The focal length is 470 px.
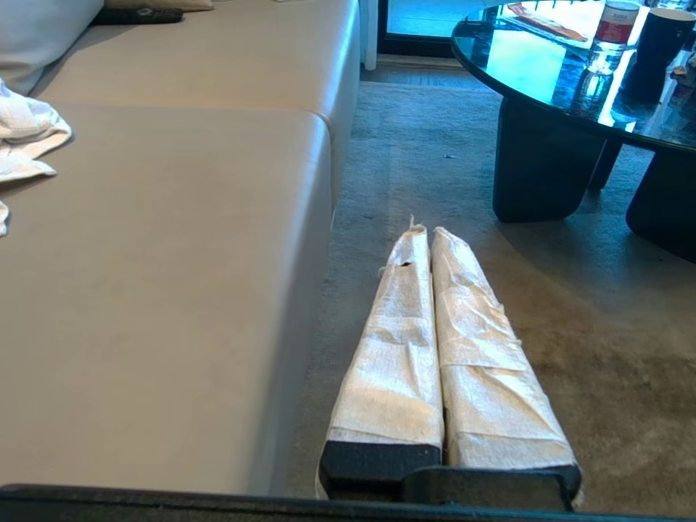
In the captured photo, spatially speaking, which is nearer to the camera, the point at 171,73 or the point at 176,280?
the point at 176,280

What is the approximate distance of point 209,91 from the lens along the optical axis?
0.83m

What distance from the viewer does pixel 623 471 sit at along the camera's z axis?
74.4cm

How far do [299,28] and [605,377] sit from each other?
3.281 feet

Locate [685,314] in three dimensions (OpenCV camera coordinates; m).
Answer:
(0.761, 0.120, 0.995)

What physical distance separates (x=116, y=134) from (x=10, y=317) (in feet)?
1.12

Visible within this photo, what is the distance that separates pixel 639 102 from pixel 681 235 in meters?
0.49

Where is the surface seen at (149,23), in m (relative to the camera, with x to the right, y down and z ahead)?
(-0.438, -0.527, 1.081)

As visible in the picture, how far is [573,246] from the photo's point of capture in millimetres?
1170

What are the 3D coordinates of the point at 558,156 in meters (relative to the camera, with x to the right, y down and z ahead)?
(0.504, -0.248, 1.088)

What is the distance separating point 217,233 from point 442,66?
6.246 feet

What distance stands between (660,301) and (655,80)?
19.09 inches

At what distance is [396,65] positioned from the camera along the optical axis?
212.3 centimetres

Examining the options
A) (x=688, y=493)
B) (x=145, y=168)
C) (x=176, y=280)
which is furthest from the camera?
(x=688, y=493)

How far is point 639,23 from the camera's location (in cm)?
98.0

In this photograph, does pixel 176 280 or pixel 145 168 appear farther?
pixel 145 168

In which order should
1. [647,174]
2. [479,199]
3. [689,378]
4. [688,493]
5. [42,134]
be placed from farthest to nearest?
[479,199] → [647,174] → [689,378] → [688,493] → [42,134]

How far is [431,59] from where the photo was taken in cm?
220.0

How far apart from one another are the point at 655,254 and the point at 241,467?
119.1cm

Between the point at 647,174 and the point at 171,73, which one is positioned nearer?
the point at 171,73

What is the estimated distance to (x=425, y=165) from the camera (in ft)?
4.79

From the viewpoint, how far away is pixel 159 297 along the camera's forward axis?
1.472ft

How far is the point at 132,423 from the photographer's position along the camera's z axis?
1.170 feet
